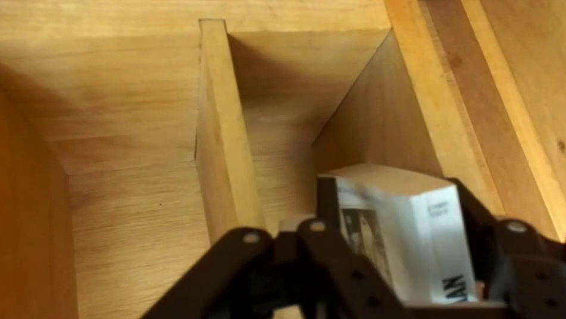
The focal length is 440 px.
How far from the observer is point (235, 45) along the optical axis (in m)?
0.181

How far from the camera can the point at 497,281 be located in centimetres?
10.5

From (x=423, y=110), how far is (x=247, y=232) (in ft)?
0.330

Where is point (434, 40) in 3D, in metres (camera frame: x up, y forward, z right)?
(0.107, 0.384, 0.136)

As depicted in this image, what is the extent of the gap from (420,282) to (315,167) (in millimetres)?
181

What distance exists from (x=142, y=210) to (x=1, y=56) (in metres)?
0.140

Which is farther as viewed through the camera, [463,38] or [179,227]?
[463,38]

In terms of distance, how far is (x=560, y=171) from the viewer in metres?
0.302

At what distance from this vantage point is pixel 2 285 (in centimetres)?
15.3

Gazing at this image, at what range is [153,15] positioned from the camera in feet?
0.549

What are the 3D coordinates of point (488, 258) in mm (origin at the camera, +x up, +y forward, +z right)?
(-28, 121, 59)

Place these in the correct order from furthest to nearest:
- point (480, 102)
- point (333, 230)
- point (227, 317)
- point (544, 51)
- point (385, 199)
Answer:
point (480, 102) > point (544, 51) > point (385, 199) > point (333, 230) > point (227, 317)

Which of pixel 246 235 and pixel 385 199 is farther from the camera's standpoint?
pixel 385 199

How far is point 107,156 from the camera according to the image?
259mm

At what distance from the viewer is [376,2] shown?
195 millimetres

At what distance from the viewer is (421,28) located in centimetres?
19.5

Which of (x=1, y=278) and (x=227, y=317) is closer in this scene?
(x=227, y=317)

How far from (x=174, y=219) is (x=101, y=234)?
0.142 ft

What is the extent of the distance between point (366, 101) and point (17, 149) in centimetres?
16.0

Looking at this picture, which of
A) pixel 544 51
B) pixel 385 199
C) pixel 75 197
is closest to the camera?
pixel 385 199

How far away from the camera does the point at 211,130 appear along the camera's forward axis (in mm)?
181

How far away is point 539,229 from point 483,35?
15.8 centimetres

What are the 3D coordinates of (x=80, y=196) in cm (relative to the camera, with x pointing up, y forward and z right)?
(-2.3, 27.5, -12.4)
